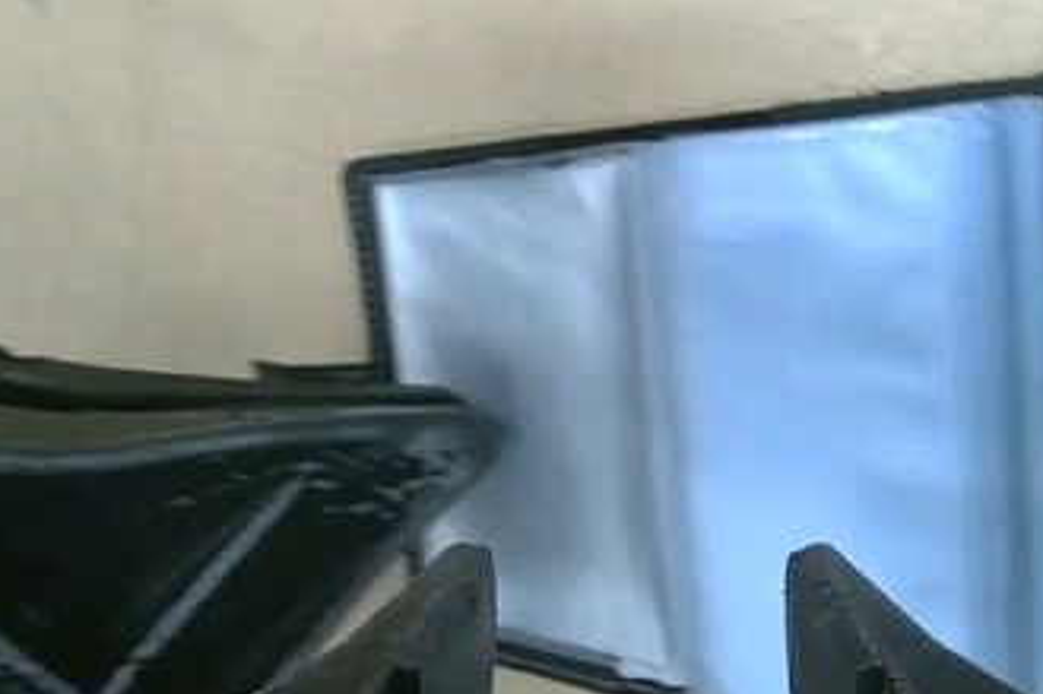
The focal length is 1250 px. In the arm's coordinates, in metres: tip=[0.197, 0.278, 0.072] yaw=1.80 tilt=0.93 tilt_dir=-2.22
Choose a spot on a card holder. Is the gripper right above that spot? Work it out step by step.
Card holder: pixel (863, 321)
Where the gripper would land: (844, 493)
Error right in the image ≈ 0.003 m
Error up in the image ≈ 0.026 m
Image right, in the arm's axes = (cos(yaw), sin(yaw)) = (cos(1.80), sin(1.80)) = (-0.227, 0.974)
Image up, in the arm's axes = (-sin(yaw), cos(yaw)) = (-0.974, -0.227)
Move = error right × image right + error up × image up = 0.003 × (-0.227, 0.974) + 0.026 × (-0.974, -0.227) = (-0.026, -0.003) m
New position = tip + move = (0.197, 0.278) + (-0.026, -0.003) = (0.171, 0.275) m
Length of the move = √((-0.026)² + (-0.003)²) = 0.026 m
Lined up (within 0.02 m)? 0.026 ≥ 0.02, so no
